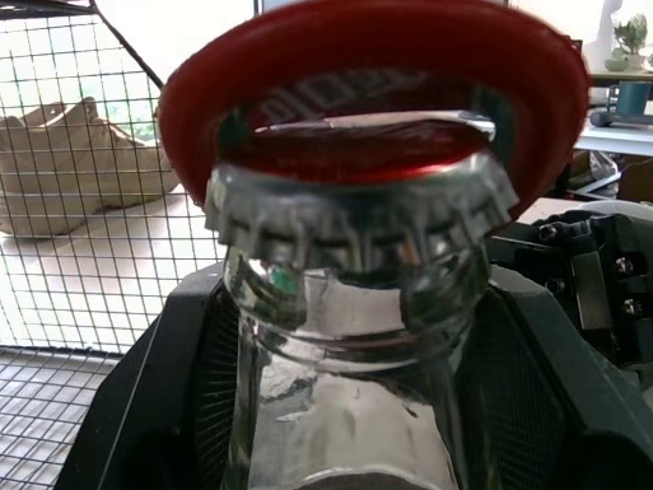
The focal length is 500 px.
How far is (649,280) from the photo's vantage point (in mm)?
139

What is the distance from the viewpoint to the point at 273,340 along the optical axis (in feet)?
0.232

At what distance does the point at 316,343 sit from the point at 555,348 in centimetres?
3.1

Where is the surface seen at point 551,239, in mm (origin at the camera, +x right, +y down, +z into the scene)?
(63, -2, 145)

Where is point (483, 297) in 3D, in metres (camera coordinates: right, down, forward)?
(0.023, 0.008, 0.077)

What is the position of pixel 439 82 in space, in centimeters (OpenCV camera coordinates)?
(1.4, -2.0, 6.2)

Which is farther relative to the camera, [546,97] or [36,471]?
[36,471]

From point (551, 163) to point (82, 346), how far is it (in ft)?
1.091

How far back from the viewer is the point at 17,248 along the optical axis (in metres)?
0.493

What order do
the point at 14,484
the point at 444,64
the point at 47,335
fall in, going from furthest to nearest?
the point at 47,335
the point at 14,484
the point at 444,64

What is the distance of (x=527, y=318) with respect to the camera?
7.2 centimetres

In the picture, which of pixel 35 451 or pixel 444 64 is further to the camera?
pixel 35 451

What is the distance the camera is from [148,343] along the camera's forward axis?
0.223 feet

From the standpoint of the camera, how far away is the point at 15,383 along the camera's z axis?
0.962 feet

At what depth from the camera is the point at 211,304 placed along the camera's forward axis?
0.072 metres

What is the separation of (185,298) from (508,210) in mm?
48

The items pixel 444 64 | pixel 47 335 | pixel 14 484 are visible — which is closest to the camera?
pixel 444 64

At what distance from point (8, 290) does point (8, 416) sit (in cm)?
17.3

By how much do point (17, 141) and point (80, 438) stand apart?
0.507 m

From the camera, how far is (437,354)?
0.072 metres

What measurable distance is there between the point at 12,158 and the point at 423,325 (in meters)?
0.523

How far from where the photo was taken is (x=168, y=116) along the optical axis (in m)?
0.061

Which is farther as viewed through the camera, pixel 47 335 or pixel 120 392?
pixel 47 335
